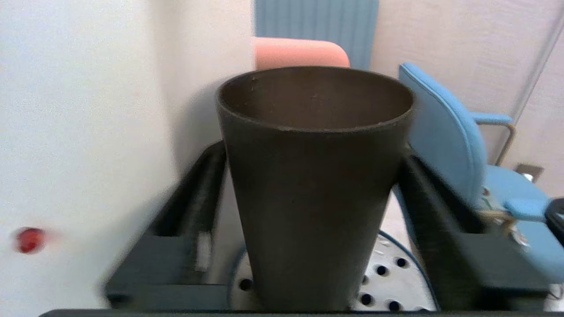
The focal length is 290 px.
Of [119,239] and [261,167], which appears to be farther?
[119,239]

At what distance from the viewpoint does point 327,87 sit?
0.12 metres

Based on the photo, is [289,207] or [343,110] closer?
[289,207]

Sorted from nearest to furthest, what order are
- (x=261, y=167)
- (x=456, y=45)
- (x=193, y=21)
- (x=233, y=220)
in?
(x=261, y=167) < (x=193, y=21) < (x=233, y=220) < (x=456, y=45)

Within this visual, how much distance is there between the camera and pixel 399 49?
1.01 m

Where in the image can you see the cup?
[315, 185]

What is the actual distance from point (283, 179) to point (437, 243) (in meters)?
0.04

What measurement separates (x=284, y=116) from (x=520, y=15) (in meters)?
1.17

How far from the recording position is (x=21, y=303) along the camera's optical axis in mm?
114

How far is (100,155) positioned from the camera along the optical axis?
0.347ft

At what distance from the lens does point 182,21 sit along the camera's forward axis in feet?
0.36

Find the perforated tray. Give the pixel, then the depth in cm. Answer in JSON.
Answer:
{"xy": [390, 282], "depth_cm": 18.1}

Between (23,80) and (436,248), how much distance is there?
0.13 m

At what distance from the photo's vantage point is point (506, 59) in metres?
0.97

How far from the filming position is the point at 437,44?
980 mm

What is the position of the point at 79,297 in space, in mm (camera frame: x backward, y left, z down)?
(-124, 89, 60)

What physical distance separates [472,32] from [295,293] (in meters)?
1.15

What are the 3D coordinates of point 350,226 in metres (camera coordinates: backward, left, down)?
(-0.093, -0.022, 0.021)

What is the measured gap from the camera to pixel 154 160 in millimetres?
120
